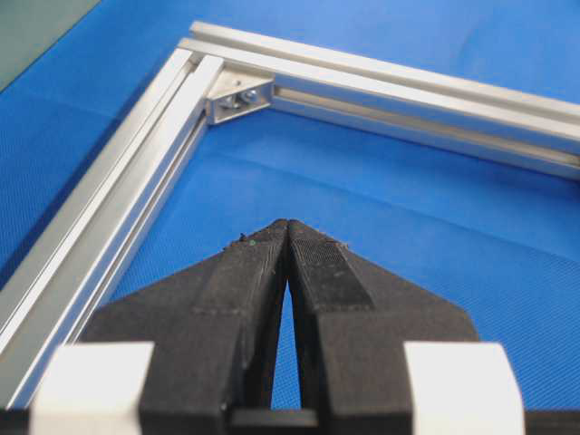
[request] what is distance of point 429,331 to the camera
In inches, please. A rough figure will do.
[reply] ~3in
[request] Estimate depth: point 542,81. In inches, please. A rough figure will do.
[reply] ~15in
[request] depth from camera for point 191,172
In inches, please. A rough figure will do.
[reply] ~12in
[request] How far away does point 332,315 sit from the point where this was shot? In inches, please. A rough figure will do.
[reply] ~3in
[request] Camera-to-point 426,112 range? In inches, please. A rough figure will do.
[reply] ~12in
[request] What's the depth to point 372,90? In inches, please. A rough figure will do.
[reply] ~12in
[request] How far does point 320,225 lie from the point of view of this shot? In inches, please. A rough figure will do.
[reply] ~11in
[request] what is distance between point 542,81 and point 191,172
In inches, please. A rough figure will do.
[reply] ~9in
